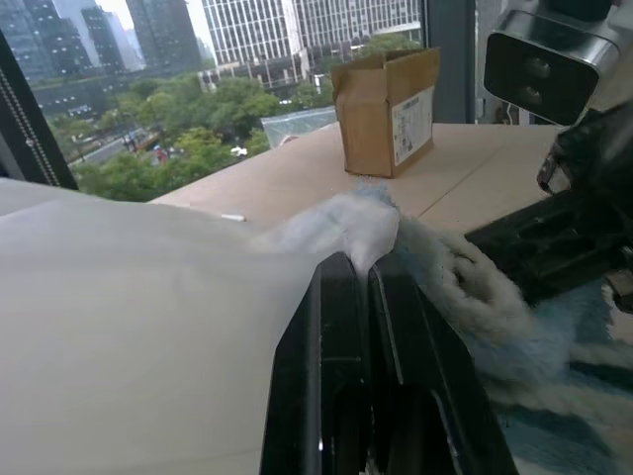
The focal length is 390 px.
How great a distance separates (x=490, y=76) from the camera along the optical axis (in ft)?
0.426

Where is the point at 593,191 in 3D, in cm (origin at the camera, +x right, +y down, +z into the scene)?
(8.6, -1.6, 12.1)

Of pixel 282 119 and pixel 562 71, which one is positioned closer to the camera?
pixel 562 71

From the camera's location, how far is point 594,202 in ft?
0.392

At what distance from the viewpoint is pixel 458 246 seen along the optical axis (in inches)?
4.03

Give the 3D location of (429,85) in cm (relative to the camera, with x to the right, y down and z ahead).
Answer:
(14.4, -20.6, 51.4)

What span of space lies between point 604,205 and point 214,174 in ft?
2.209

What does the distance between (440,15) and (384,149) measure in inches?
22.59

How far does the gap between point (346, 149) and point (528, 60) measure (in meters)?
0.427

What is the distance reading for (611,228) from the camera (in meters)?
0.116

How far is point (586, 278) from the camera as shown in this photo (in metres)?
0.114

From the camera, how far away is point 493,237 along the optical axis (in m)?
0.118

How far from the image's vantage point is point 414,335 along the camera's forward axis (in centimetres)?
6.4

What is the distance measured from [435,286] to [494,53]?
82 mm

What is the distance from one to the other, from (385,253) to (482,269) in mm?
30

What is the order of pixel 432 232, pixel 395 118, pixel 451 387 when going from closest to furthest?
pixel 451 387
pixel 432 232
pixel 395 118

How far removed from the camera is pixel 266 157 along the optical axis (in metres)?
0.758

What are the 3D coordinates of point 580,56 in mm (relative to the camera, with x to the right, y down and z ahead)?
(75, -53, 111)

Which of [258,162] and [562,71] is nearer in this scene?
[562,71]

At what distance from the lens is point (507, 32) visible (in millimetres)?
118

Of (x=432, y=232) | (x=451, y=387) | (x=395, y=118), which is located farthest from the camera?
(x=395, y=118)

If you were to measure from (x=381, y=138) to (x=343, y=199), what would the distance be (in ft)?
1.331

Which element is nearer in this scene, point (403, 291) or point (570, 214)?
point (403, 291)
